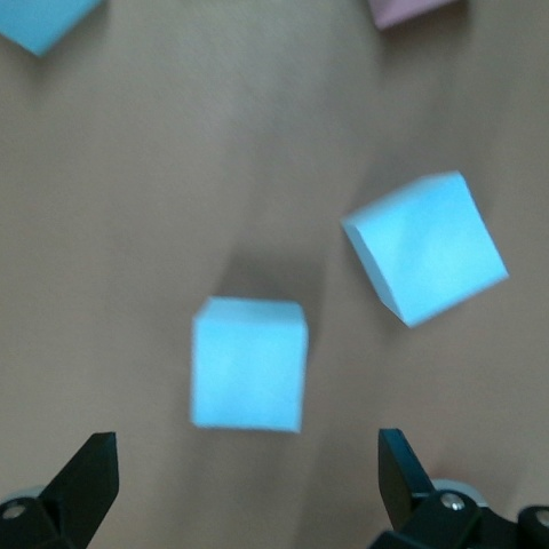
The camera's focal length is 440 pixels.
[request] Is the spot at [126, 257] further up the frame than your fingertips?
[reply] Yes.
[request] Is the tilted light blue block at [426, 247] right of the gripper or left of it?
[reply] Right.
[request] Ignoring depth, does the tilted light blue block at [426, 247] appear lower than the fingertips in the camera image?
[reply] No.
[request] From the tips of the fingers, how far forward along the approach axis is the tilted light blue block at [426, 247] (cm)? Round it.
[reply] Around 7 centimeters.
